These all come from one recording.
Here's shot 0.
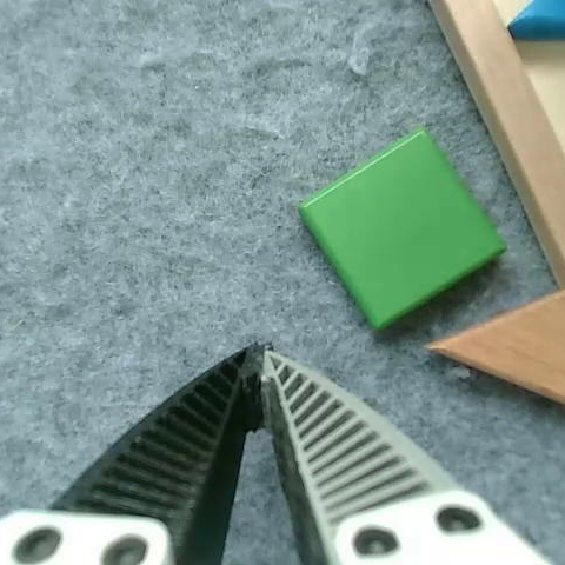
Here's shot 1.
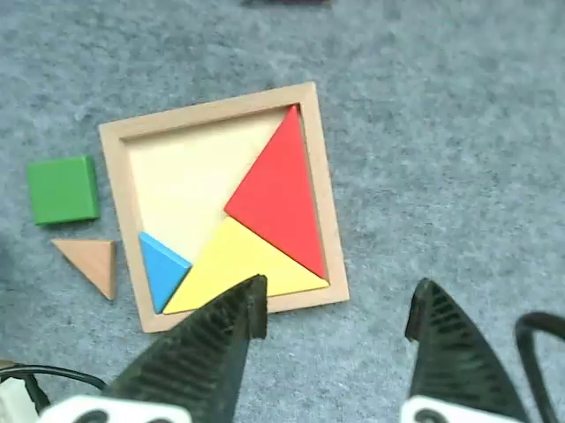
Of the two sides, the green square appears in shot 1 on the left.
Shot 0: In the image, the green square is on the right.
